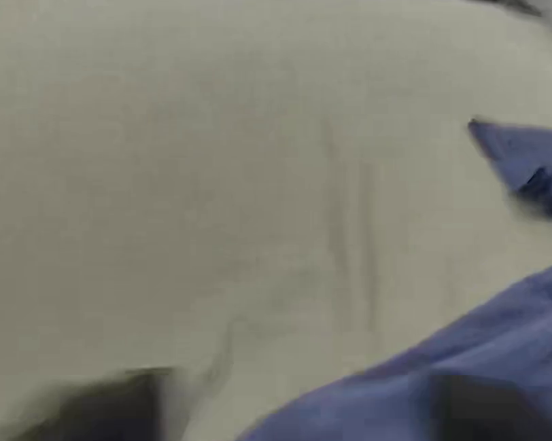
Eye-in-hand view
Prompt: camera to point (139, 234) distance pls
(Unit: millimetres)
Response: 241 mm

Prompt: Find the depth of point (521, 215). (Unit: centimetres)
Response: 27 cm

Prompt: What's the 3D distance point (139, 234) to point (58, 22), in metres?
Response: 0.49 m

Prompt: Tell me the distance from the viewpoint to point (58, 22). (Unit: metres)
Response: 0.50 m

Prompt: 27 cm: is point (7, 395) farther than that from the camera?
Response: nope

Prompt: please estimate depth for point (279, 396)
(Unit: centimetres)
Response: 18 cm

